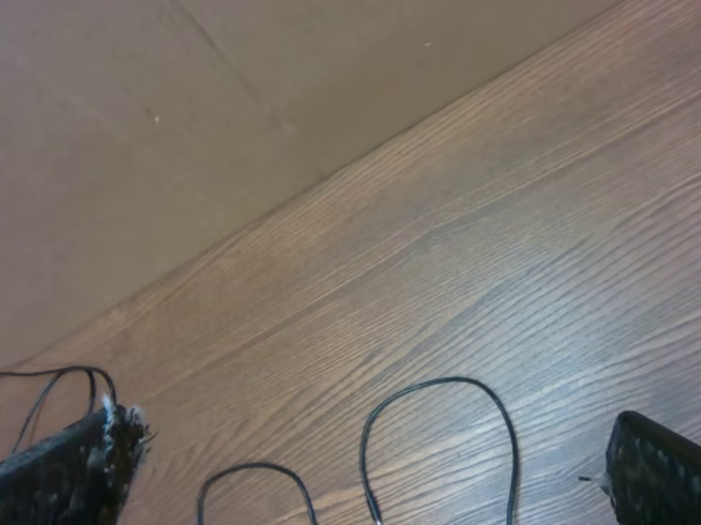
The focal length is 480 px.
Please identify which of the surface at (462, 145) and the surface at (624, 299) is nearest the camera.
The surface at (624, 299)
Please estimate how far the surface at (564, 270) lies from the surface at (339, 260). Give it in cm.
27.2 cm
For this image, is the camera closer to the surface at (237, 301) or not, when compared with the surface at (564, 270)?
Nope
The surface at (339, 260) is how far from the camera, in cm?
61.7 cm
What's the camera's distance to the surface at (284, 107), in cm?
55.0 cm
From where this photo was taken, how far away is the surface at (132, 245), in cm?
65.3 cm
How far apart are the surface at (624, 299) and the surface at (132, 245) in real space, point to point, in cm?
60.5 cm
